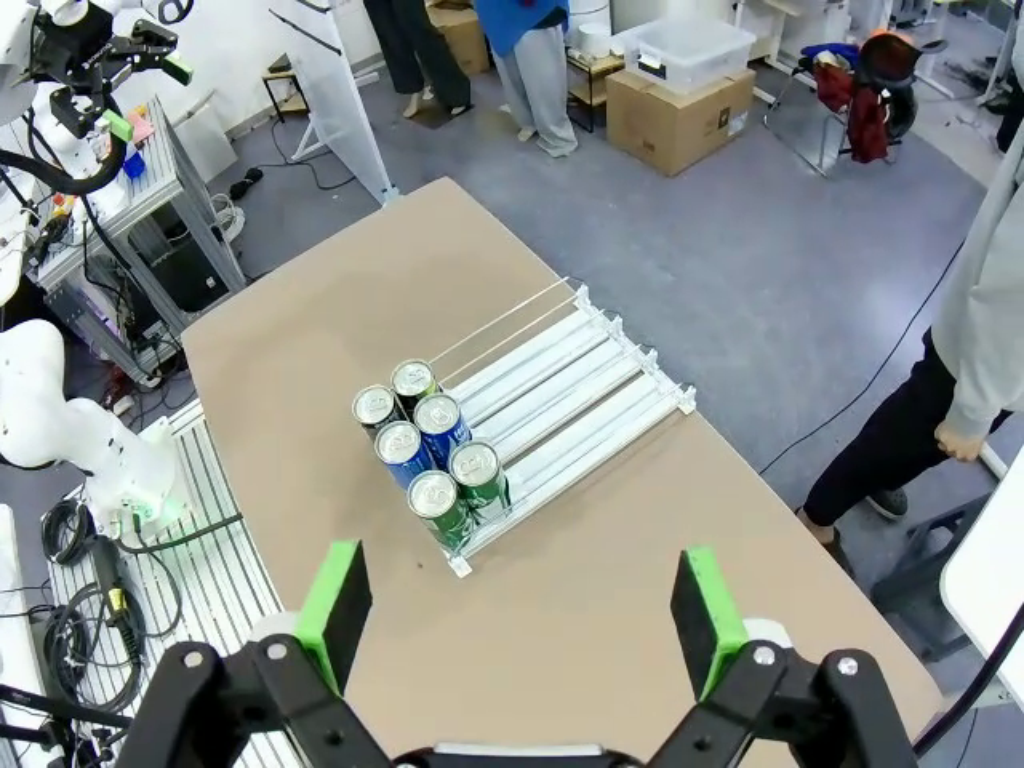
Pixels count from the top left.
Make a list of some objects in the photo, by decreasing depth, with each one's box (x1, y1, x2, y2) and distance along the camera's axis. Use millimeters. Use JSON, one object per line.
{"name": "small wooden stool", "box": [262, 69, 309, 122], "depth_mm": 2901}
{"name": "cardboard box", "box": [427, 0, 490, 75], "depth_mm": 2600}
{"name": "small wooden stool", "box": [566, 48, 624, 133], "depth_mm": 2298}
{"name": "clear plastic bin", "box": [618, 16, 757, 93], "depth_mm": 2089}
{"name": "cardboard box", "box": [608, 70, 754, 176], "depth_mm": 2079}
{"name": "dark red cloth", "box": [814, 64, 888, 163], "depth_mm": 1927}
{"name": "black chair", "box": [763, 34, 947, 178], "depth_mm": 1695}
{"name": "white board", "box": [270, 0, 397, 205], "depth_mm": 1693}
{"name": "black chair", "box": [870, 493, 990, 662], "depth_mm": 1139}
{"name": "white can rack", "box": [442, 285, 696, 578], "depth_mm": 774}
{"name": "blue soda can", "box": [413, 394, 472, 469], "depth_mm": 623}
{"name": "blue soda can", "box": [374, 421, 434, 490], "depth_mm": 615}
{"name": "green soda can", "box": [450, 440, 510, 522], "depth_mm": 591}
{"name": "green soda can", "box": [408, 470, 474, 552], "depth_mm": 581}

